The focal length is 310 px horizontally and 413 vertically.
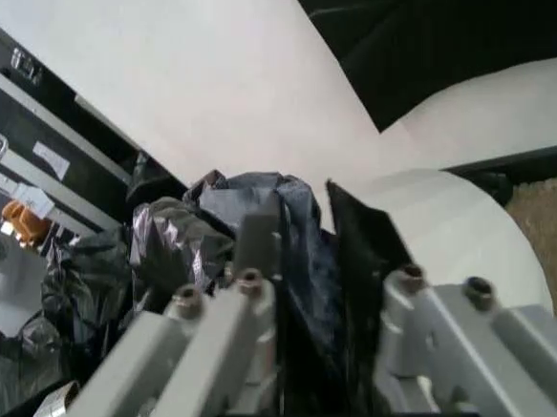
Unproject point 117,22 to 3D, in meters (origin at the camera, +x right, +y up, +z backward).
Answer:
(-0.269, 0.234, -0.507)

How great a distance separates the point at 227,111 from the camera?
59.2 centimetres

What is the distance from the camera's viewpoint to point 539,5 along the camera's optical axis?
0.289 metres

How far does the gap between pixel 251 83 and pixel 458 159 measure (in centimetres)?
35.7

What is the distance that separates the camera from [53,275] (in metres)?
0.879

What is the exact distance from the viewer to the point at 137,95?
2.115 feet

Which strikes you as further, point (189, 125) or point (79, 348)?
point (79, 348)

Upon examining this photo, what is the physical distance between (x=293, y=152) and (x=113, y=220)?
0.856 meters

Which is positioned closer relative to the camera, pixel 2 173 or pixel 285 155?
pixel 285 155

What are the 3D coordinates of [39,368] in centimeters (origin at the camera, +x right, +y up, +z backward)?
(-61.5, -31.0, -77.7)

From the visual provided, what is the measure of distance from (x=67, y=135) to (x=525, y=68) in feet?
4.013

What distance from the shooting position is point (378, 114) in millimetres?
434

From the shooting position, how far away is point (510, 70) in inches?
14.74

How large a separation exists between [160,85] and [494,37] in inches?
21.01

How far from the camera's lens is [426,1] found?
31.4 centimetres

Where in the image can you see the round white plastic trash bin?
(448,233)

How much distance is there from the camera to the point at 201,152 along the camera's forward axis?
0.732 m

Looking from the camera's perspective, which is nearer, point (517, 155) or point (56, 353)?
point (517, 155)
